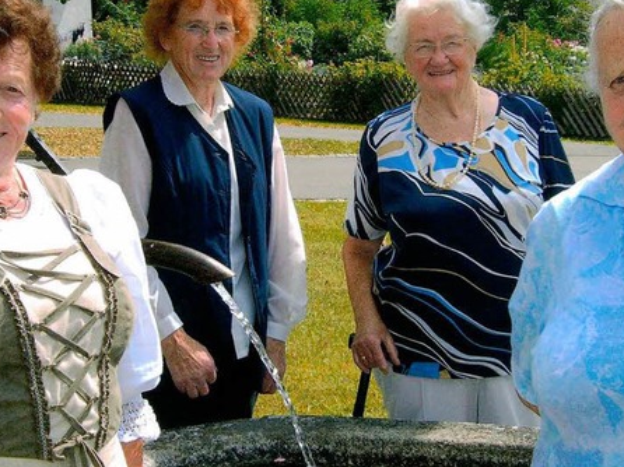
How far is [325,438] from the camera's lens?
399 cm

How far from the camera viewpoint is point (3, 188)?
238 cm

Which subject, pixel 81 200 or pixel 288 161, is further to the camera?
pixel 288 161

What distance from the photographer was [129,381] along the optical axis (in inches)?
98.8

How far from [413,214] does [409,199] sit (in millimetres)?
48

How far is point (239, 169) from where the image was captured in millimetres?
4033

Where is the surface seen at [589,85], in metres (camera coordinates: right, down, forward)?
(0.54, -0.29, 2.53)

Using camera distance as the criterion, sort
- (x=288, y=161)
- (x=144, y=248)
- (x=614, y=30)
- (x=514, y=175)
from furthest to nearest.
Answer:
1. (x=288, y=161)
2. (x=514, y=175)
3. (x=144, y=248)
4. (x=614, y=30)

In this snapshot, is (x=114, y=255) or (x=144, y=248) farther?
(x=144, y=248)

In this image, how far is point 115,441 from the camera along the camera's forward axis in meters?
2.43

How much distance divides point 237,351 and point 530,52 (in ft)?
62.3

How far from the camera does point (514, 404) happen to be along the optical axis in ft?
13.2

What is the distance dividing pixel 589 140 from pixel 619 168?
58.8ft

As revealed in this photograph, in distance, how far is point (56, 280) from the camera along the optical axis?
2.30 metres

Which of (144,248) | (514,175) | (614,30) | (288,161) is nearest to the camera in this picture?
(614,30)

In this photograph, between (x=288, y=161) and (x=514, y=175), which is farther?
(x=288, y=161)

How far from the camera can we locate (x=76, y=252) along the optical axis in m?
2.36

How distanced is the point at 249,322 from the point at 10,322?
1.94 meters

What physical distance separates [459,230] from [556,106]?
56.8 ft

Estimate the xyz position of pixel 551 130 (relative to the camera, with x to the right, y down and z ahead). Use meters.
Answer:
(0.73, -0.31, 3.95)

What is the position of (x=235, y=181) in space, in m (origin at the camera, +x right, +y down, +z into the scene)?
(-0.24, -0.16, 4.03)

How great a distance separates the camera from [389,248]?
13.2ft

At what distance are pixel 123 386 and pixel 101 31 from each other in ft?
87.2
